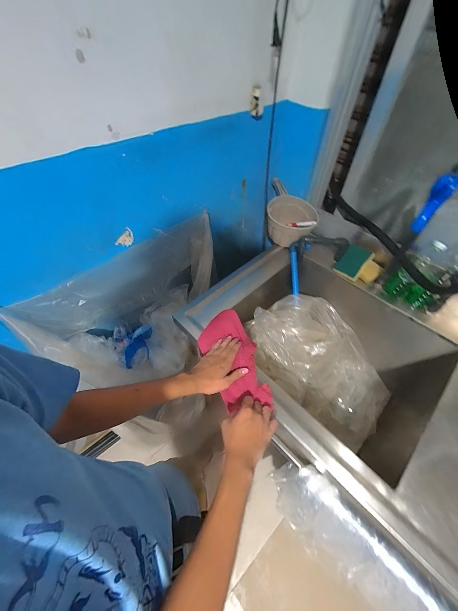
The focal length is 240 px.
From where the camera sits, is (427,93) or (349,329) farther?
(349,329)

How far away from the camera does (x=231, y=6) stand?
44.6cm

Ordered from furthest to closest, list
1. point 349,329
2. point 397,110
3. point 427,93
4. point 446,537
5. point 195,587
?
1. point 349,329
2. point 397,110
3. point 427,93
4. point 446,537
5. point 195,587

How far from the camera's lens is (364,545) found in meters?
0.63

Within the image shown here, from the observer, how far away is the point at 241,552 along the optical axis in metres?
1.02

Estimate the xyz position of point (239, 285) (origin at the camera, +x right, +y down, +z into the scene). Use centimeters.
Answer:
(3.4, -6.3, 76.7)

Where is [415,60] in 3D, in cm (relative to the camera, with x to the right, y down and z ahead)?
(46.2, -60.6, 57.8)

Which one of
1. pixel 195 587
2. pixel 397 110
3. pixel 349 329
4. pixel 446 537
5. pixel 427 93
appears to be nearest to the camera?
pixel 195 587

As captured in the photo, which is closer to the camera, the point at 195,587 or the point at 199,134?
the point at 195,587

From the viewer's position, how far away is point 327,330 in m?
0.82

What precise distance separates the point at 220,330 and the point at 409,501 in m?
0.52

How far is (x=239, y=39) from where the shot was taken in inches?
20.74

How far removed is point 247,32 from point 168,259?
1.885 ft

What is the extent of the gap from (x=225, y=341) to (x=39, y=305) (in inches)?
18.22

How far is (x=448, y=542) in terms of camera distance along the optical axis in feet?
1.32

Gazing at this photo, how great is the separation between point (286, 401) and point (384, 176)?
743 millimetres

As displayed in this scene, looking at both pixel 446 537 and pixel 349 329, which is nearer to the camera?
pixel 446 537

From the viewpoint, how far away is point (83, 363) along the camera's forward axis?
0.65 m

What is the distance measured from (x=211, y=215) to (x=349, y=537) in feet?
3.43

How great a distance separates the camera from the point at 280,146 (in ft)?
2.55

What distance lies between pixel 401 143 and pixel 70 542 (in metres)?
1.02

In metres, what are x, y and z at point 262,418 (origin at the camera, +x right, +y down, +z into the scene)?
(0.066, 0.220, 0.471)

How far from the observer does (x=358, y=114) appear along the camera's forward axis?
0.85 m
